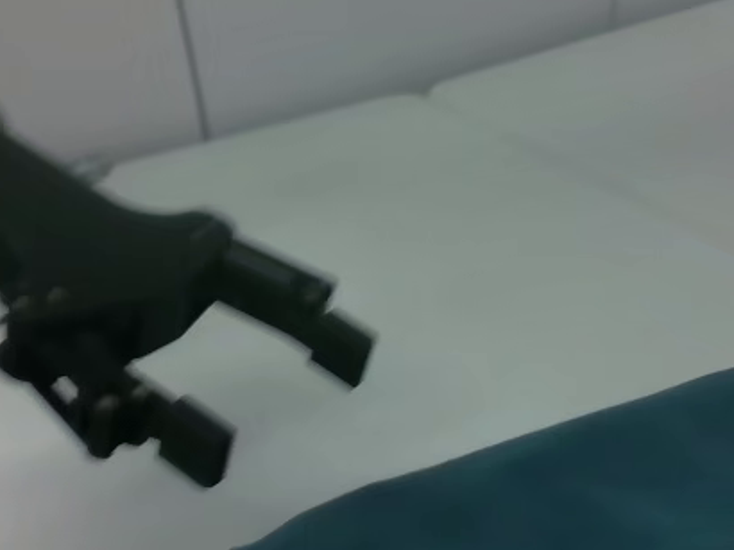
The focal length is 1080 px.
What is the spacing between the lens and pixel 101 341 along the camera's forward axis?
0.327 m

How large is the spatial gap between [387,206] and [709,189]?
0.199 metres

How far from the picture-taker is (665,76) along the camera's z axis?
865 mm

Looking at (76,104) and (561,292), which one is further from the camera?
(76,104)

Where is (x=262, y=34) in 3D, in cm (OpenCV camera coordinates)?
(-8.2, -18.8, 86.5)

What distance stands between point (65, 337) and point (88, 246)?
3.4cm

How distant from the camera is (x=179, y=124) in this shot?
2.842 feet

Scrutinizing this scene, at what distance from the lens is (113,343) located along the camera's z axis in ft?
1.088

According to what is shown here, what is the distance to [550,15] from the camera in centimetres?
96.7

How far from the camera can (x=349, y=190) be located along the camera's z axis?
0.737 meters

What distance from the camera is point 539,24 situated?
0.966 meters

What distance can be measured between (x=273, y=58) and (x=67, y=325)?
0.584m

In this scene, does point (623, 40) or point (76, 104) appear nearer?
point (76, 104)

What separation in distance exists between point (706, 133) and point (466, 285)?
25.4 cm

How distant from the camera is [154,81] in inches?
33.25

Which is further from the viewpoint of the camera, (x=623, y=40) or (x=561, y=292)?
(x=623, y=40)

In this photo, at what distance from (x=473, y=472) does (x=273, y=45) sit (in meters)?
0.513

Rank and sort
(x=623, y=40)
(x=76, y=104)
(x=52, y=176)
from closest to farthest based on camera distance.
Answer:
(x=52, y=176), (x=76, y=104), (x=623, y=40)

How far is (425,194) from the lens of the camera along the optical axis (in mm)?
716

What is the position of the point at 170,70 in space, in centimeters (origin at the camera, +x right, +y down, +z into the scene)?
(-15.1, -15.7, 84.6)

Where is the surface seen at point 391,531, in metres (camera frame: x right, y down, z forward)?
(0.009, 0.100, 0.420)

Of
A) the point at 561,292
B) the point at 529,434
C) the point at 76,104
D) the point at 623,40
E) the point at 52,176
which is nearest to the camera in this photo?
the point at 52,176

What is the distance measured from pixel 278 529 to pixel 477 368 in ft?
0.466
